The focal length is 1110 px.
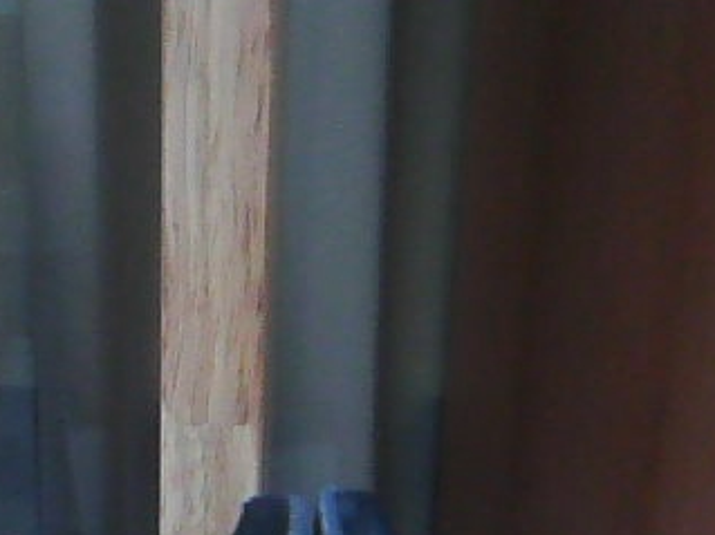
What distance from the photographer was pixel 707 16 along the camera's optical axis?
0.380 m

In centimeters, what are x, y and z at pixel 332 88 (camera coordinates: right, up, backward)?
(-1.4, 9.8, -60.7)

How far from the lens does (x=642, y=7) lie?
1.395 ft

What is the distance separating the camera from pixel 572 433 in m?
0.483

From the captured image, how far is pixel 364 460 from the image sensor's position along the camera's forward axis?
0.671 metres

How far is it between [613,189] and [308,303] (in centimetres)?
23.4

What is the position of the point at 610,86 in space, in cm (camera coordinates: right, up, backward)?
(10.0, 7.2, -44.9)

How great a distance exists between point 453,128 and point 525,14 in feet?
0.309

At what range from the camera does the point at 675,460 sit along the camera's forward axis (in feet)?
1.288

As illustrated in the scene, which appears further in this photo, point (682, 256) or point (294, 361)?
point (294, 361)

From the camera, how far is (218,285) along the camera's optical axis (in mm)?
222

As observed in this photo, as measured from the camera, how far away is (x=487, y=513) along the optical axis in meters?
0.610

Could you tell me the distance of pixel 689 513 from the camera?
384 mm

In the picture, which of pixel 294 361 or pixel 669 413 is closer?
pixel 669 413

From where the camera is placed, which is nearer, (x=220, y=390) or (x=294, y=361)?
(x=220, y=390)

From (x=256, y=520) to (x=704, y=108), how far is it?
1.022 feet

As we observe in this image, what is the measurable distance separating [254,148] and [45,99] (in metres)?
0.410

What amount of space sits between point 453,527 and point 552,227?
0.787ft

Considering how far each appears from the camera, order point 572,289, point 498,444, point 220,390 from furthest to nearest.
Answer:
point 498,444
point 572,289
point 220,390

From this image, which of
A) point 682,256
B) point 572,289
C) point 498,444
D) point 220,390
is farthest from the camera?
point 498,444

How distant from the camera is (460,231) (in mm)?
645

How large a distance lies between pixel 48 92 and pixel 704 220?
1.192ft

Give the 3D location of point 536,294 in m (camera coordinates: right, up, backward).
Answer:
(0.085, -0.013, -0.533)
